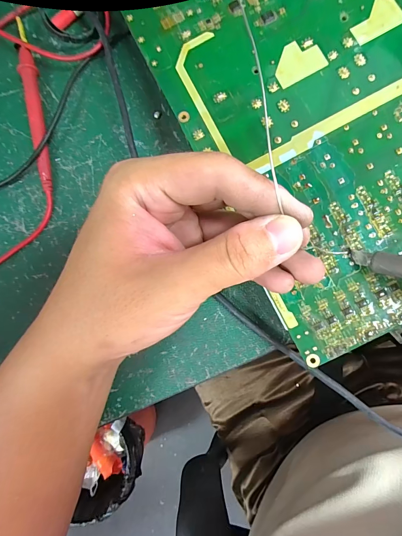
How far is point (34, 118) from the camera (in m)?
0.25
